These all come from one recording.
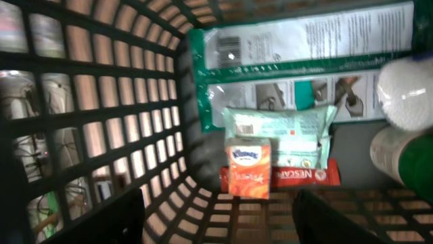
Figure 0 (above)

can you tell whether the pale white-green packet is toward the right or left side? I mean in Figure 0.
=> right
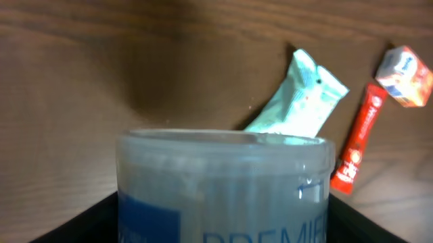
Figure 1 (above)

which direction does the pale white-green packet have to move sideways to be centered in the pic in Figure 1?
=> left
